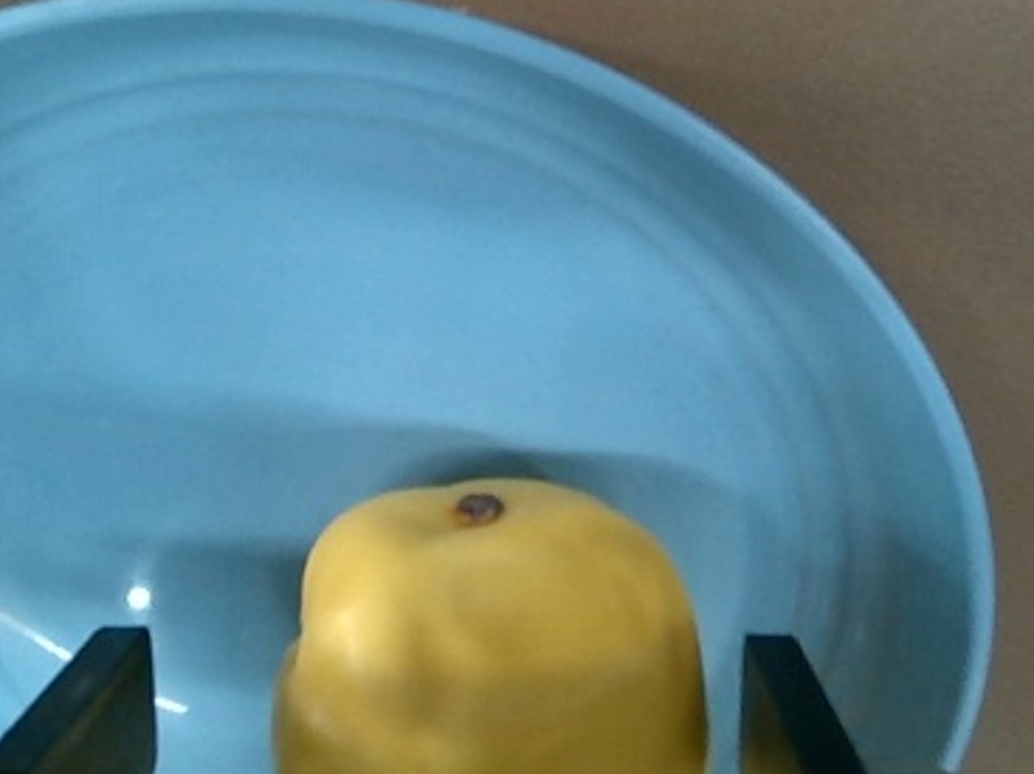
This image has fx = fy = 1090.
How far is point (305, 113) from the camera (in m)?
0.14
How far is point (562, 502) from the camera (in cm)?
14.6
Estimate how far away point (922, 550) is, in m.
0.16
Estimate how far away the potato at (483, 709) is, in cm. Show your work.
True size ≈ 5.4 cm
Edge pixels: (277, 709), (705, 709)
Size in the image = 705 − 277 = 428 px
Depth = focal length × true size ÷ size in the image = 1090 × 5.4 ÷ 428 = 13.8 cm
